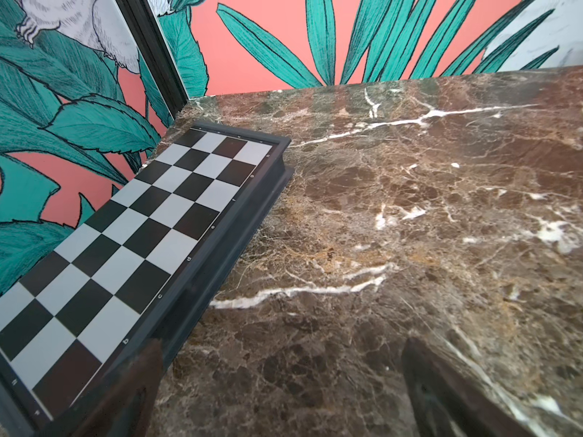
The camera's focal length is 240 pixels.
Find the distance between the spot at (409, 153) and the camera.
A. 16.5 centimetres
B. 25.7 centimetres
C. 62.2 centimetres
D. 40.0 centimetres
B
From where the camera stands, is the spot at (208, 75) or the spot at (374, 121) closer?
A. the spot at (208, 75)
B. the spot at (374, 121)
B
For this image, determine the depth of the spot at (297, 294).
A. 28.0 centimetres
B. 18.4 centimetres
B
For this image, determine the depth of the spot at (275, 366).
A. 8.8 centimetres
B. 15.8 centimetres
B
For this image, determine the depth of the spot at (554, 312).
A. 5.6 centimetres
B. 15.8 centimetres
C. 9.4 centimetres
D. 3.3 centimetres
B
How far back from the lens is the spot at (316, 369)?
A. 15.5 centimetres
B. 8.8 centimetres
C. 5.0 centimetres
A
